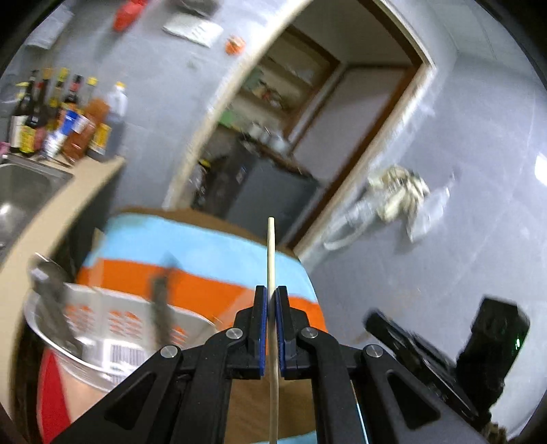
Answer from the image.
Q: Find the white slotted utensil basket and give the pixel.
A: (116,317)
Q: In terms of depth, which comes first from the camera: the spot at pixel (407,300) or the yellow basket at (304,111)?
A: not visible
Q: Distance of the thin wooden chopstick at (270,252) relative to the spot at pixel (205,358)?
A: about 0.088 m
